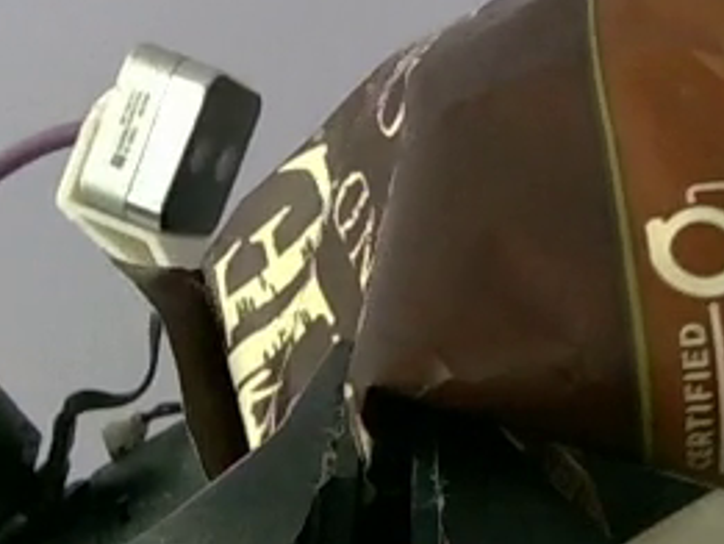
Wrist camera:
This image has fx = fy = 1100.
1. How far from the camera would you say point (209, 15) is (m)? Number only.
0.561
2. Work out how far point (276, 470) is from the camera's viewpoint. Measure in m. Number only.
0.098
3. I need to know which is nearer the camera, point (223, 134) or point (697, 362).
point (697, 362)
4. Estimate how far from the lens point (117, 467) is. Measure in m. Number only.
0.285
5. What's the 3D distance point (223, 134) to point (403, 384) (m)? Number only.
0.191
